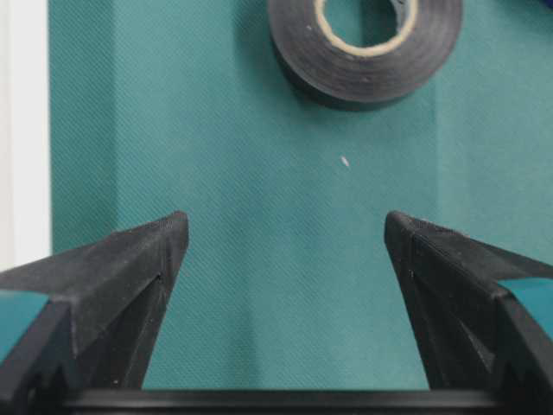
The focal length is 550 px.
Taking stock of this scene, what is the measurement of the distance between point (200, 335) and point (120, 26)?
12.2cm

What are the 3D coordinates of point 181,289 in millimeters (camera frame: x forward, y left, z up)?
(208, 32, -32)

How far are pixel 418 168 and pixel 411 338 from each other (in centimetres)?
6.5

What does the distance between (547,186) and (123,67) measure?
0.17 meters

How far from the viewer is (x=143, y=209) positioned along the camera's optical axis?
209 mm

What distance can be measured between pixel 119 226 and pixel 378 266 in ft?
0.33

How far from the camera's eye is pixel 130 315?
137 mm

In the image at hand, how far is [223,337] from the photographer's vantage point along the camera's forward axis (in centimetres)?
20.7

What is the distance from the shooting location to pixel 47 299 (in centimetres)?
9.5

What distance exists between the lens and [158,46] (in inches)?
8.38

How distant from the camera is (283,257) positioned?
21.0 centimetres

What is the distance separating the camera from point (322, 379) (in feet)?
0.68

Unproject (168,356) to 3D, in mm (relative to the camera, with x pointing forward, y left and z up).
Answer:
(206, 37, -57)

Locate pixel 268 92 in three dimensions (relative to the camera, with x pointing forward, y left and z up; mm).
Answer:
(213, -1, 43)

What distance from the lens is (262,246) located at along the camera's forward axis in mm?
210

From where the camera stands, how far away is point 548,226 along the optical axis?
0.21 metres

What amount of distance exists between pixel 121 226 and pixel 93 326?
10.7cm

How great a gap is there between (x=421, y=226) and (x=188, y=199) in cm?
9.8
